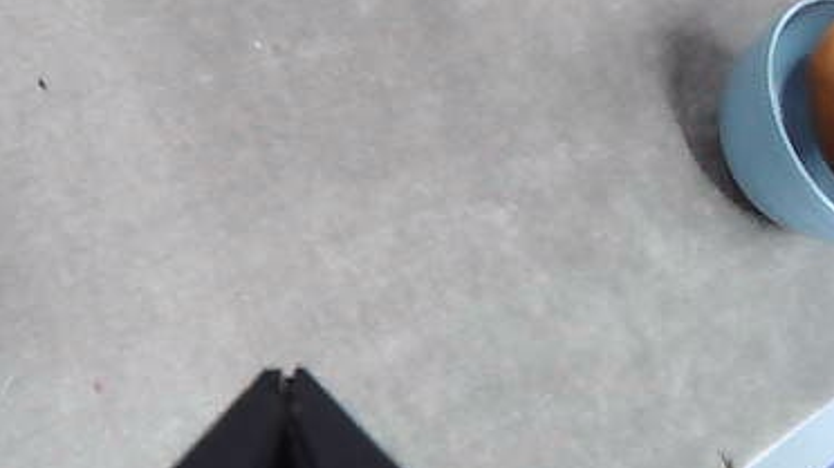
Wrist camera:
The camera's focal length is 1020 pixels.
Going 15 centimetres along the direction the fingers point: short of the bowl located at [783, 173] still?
Yes
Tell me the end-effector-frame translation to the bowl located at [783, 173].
21.7 centimetres to the right, 7.5 centimetres down, 31.7 centimetres forward
